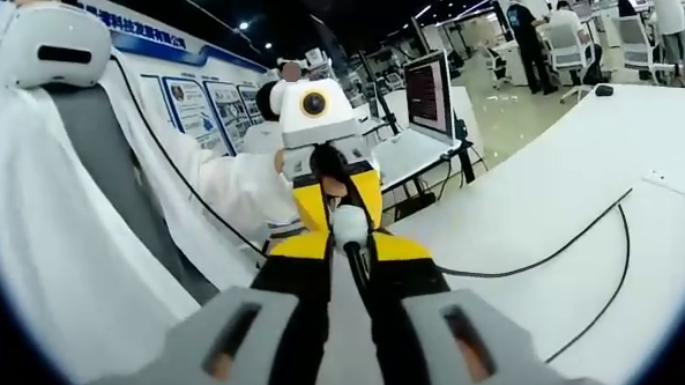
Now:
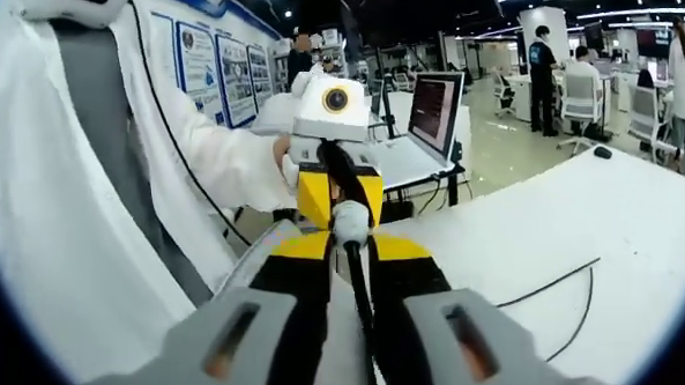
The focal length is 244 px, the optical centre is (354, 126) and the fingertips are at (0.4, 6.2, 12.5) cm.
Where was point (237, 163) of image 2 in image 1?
[246, 186]
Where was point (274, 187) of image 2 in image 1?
[285, 199]
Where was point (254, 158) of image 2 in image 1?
[260, 177]
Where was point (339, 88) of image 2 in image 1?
[313, 91]
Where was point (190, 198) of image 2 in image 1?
[210, 230]
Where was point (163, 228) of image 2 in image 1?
[184, 257]
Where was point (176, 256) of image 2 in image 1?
[199, 283]
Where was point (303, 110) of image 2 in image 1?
[286, 123]
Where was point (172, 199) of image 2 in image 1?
[191, 232]
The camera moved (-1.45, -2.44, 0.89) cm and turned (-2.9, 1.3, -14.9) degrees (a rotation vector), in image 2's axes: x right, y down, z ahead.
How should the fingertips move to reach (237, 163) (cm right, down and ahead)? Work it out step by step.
In image 1: (246, 186)
Lens distortion: small
Without the rotation = (246, 186) rotated by (2.9, -1.3, 14.9) degrees = (230, 143)
Shift in y = 143 - 163 = -20 px
Pixels from centre = 143 - 126 = 17 px
Depth = (focal length * move down - pixels from centre * move ahead) / shift = (244 * (-2.44) - 17 * 0.89) / (-20) = (-595.36 - 15.13) / (-20) = -610.49 / (-20) = 30.5 cm
Right of the camera ~ -16.1 cm
Down from the camera ~ 5.1 cm
Offset = (right, down, depth) - fingertips = (-16.1, 5.1, 30.5) - (0.4, 6.2, 12.5) = (-16.5, -1.1, 18.0) cm
Between the fingers? no
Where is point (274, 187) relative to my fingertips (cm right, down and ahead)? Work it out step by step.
In image 1: (285, 199)
Lens distortion: small
Without the rotation = (285, 199) rotated by (2.9, -1.3, 14.9) degrees = (265, 166)
Shift in y = 166 - 187 = -21 px
Pixels from centre = 166 - 126 = 40 px
Depth = (focal length * move down - pixels from centre * move ahead) / shift = (244 * (-2.44) - 40 * 0.89) / (-21) = (-595.36 - 35.6) / (-21) = -630.96 / (-21) = 30.0 cm
Right of the camera ~ -10.5 cm
Down from the camera ~ 8.0 cm
Offset = (right, down, depth) - fingertips = (-10.5, 8.0, 30.0) - (0.4, 6.2, 12.5) = (-10.9, 1.8, 17.5) cm
Between the fingers? no
